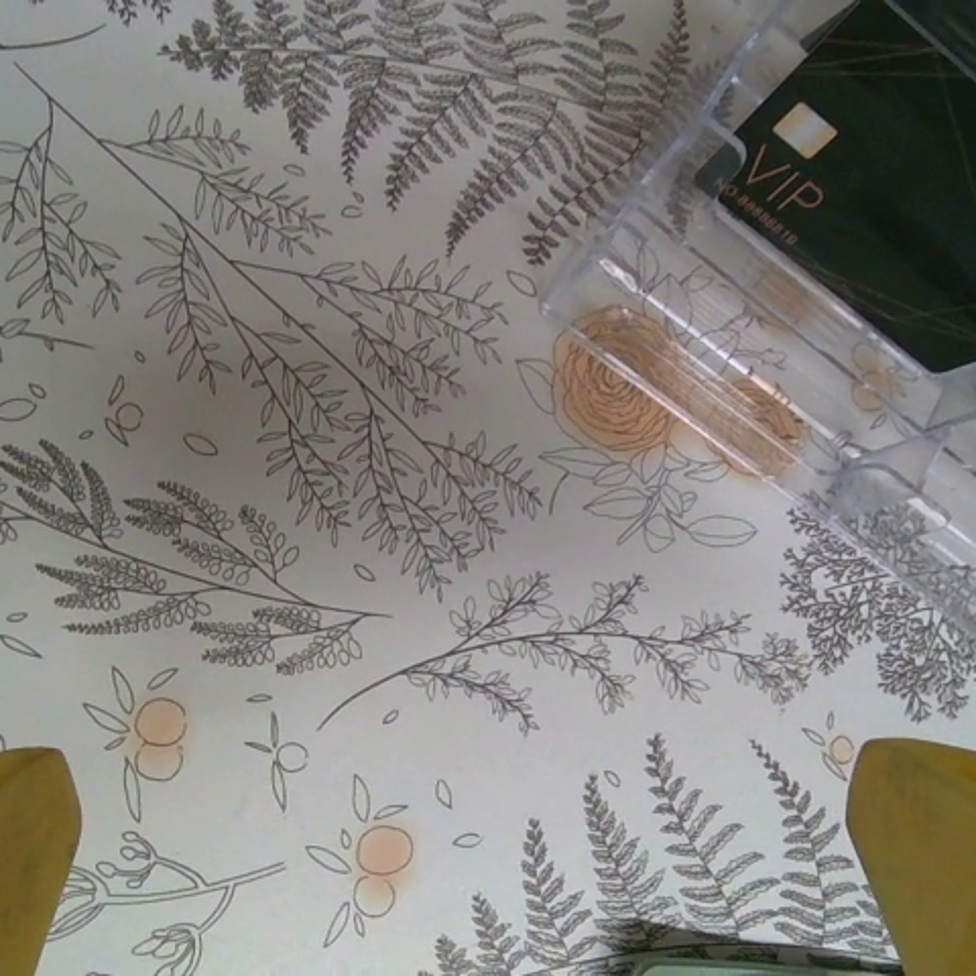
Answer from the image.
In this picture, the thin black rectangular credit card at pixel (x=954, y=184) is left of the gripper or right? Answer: Right.
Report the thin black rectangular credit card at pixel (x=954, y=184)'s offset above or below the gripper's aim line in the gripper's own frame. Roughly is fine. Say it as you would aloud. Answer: Six centimetres up.
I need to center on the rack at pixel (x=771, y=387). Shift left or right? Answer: Right.
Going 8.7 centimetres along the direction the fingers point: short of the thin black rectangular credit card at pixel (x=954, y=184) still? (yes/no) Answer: Yes.
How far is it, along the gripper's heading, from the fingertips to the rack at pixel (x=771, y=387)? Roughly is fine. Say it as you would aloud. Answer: Fourteen centimetres.
